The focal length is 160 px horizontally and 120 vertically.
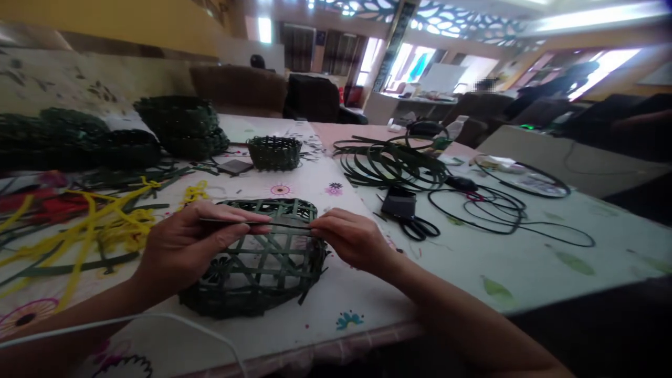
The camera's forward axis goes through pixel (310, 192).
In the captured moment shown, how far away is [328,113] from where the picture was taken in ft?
4.953

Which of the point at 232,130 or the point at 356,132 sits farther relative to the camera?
the point at 356,132

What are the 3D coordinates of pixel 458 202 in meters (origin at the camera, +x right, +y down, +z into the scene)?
(0.441, 0.041, 0.487)

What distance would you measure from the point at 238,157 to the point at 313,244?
1.667 feet

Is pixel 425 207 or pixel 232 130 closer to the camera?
pixel 425 207

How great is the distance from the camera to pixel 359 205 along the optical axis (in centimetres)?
43.4

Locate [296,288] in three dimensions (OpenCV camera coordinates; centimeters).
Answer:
(-1.8, 16.2, 20.6)

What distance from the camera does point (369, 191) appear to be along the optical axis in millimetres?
489

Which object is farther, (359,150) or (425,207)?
(359,150)

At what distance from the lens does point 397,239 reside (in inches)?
13.96

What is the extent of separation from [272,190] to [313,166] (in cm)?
20.7

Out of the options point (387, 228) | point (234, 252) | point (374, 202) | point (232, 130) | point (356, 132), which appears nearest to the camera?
point (234, 252)

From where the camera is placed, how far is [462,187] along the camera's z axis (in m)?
0.553

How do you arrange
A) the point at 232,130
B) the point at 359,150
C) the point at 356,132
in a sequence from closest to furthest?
1. the point at 359,150
2. the point at 232,130
3. the point at 356,132

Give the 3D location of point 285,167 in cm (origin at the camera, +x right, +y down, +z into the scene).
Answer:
(-8.0, -10.6, 51.9)

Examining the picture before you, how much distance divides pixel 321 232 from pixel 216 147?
55.2 cm

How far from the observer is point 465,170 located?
676 millimetres

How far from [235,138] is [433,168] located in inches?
32.34

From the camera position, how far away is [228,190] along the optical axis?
0.435m

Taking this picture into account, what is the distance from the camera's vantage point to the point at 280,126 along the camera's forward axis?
2.969ft

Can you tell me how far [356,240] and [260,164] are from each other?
17.05 inches

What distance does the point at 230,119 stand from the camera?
0.823 m

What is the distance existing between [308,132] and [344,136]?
190 mm
